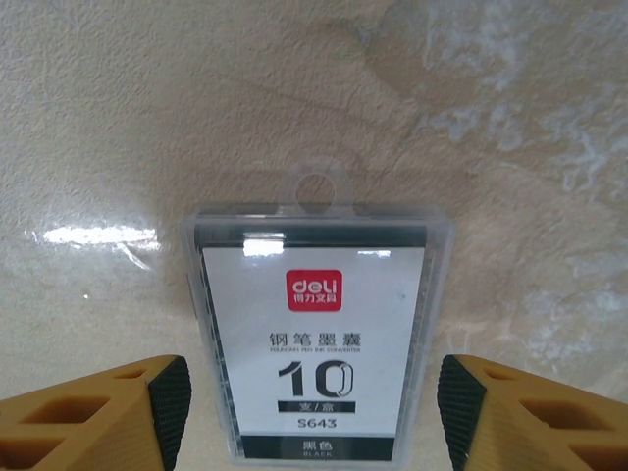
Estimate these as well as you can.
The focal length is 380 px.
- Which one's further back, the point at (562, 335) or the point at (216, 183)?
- the point at (562, 335)
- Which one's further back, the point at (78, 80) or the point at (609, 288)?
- the point at (609, 288)
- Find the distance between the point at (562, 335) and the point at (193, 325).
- 0.100 metres
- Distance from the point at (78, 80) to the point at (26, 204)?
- 0.033 metres
